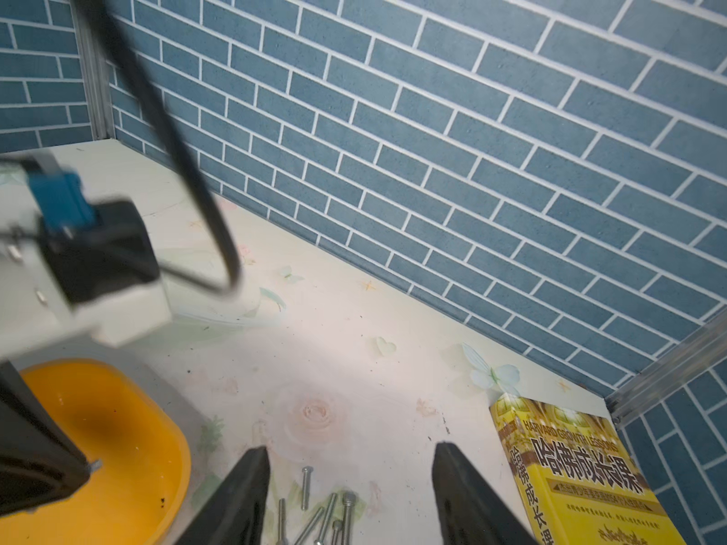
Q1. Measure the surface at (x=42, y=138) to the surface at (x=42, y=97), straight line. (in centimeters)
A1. The distance is about 7.1 centimeters.

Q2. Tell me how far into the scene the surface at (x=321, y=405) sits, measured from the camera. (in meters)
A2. 0.364 meters from the camera.

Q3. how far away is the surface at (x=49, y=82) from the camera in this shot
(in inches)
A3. 22.1 inches or so.

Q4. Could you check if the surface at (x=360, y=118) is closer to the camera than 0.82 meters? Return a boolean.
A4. True

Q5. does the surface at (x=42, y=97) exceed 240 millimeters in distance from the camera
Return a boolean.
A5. True

